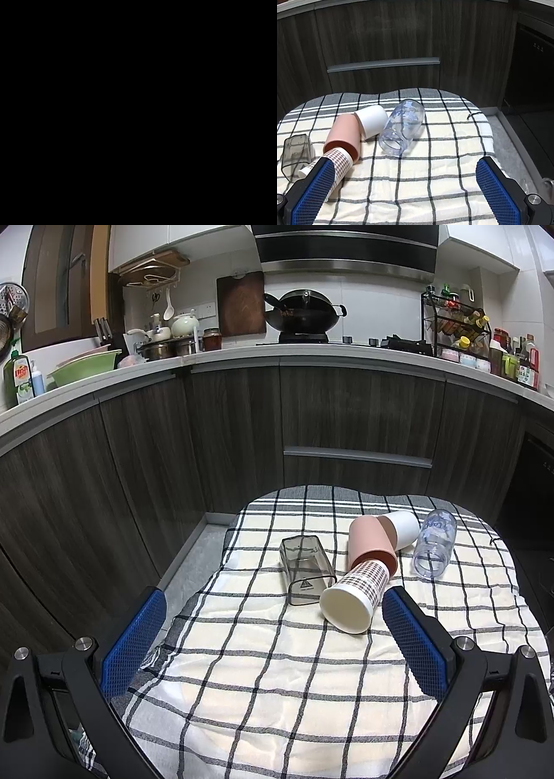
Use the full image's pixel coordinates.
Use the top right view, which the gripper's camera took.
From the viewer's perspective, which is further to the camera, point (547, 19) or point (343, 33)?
point (343, 33)

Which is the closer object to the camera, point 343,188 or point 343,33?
point 343,188

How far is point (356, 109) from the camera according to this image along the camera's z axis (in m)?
0.532

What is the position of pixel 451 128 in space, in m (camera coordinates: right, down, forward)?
(0.086, 0.039, 0.460)

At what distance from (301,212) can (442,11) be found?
0.914 meters

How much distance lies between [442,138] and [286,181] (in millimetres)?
362

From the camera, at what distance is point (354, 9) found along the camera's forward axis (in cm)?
75.5

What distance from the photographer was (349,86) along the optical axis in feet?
3.256

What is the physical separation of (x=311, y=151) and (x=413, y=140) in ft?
0.752

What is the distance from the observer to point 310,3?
2.280 ft

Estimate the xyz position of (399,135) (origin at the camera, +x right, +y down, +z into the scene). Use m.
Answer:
(-0.031, 0.044, 0.372)

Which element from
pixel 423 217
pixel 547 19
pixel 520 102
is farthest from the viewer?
pixel 520 102

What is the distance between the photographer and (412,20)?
2.688 feet

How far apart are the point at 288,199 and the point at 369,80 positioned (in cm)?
96.2

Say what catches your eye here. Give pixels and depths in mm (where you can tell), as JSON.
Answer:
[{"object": "clear plastic bottle", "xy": [402, 129]}, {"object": "plain white cup", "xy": [372, 121], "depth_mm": 409}, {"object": "salmon-pink plastic cup", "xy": [343, 135], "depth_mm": 352}]

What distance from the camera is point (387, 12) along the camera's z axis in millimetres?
787

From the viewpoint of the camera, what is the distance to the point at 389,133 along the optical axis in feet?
1.223

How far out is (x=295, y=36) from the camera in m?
0.782
